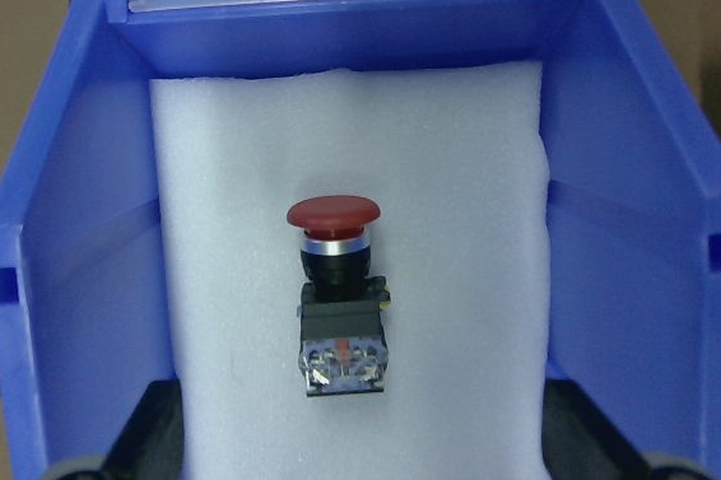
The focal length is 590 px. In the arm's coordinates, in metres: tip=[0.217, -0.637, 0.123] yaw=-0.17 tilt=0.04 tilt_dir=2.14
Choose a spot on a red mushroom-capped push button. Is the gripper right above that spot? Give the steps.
Red mushroom-capped push button: at (338, 298)
Spot straight below the gripper: (359, 305)
Offset right in the image ≈ -0.009 m
Offset up in the image ≈ 0.003 m
Image right, in the arm's axes = (cos(yaw), sin(yaw)) = (cos(-0.17), sin(-0.17)) = (0.986, -0.169)
Image up, in the arm's axes = (-sin(yaw), cos(yaw)) = (0.169, 0.986)
Move = offset right × image right + offset up × image up = -0.009 × (0.986, -0.169) + 0.003 × (0.169, 0.986) = (-0.008, 0.004) m
Goal = tip + move = (0.217, -0.637) + (-0.008, 0.004) = (0.209, -0.633) m
Length of the move = √((-0.008)² + 0.004²) = 0.009 m
Lined up (within 0.02 m)? 0.009 < 0.02, so yes
